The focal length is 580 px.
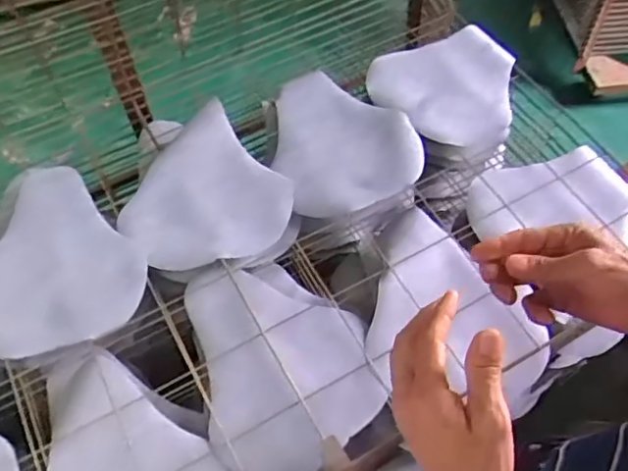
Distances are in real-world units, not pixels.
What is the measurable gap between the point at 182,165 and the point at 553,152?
0.63m

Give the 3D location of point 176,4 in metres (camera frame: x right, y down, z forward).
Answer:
(-0.198, -0.332, 0.831)

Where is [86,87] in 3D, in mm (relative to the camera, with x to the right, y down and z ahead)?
(-368, -239, 937)

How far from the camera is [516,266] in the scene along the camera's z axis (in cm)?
48.7

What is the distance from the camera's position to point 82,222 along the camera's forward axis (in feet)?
2.75

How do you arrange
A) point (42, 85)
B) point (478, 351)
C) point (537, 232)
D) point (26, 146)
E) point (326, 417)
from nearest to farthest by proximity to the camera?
1. point (478, 351)
2. point (537, 232)
3. point (326, 417)
4. point (42, 85)
5. point (26, 146)

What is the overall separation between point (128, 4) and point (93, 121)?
0.27 meters

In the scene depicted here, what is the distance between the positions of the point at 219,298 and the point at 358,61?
62.4 centimetres

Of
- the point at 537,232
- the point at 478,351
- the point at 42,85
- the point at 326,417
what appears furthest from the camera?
the point at 42,85

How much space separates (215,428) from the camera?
27.37 inches

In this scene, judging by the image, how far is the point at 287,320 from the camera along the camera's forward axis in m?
0.78

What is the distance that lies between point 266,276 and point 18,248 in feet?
1.12

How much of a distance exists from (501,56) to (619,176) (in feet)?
0.98

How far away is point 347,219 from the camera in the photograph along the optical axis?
0.88 metres

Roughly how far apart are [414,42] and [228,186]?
1.688 feet

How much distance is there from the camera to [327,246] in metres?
0.91

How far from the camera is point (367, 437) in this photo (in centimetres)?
71.2

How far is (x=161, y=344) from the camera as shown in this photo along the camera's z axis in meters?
0.86

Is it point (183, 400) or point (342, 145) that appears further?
point (342, 145)

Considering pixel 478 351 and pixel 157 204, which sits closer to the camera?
pixel 478 351

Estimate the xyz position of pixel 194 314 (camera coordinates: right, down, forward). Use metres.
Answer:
(-0.163, 0.108, 0.789)

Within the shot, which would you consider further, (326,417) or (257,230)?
(257,230)

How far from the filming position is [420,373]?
0.41 meters
